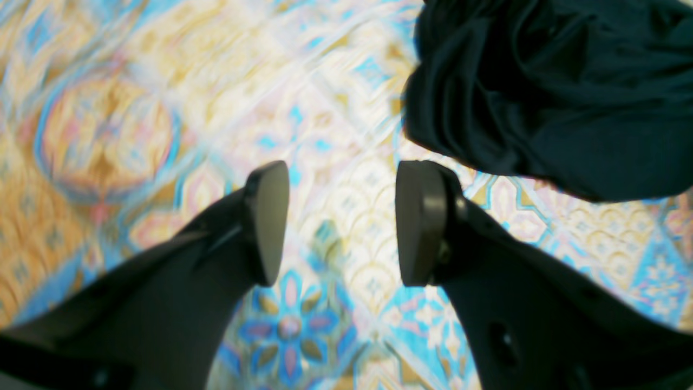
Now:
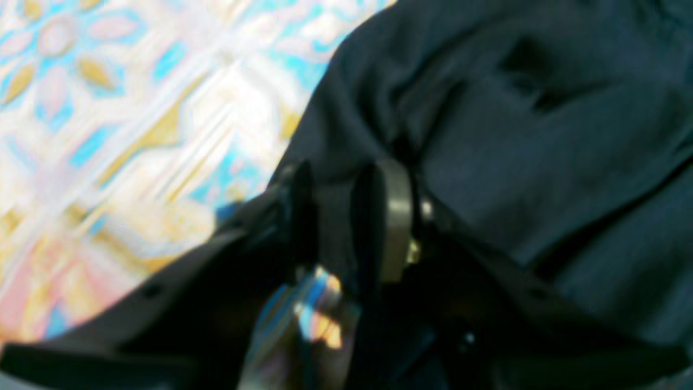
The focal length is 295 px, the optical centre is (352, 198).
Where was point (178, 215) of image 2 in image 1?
[350, 81]
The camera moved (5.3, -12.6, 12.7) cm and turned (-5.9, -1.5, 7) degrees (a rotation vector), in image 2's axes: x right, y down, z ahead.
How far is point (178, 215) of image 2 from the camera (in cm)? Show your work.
Same point in image 1: (350, 81)
Lens distortion: small
With the camera's turn undone = (350, 81) rotated by (5.9, 1.5, -7) degrees = (341, 45)
Disparity in y = 45 − 215 = -170 px
Pixels from centre = 45 − 198 = -153 px
Depth = (focal length × move down − pixels from centre × move ahead) ÷ disparity = (295 × (-12.6) − (-153) × 12.7) ÷ (-170) = (-3717 − (-1943.1)) ÷ (-170) = -1773.9 ÷ (-170) = 10.4 cm
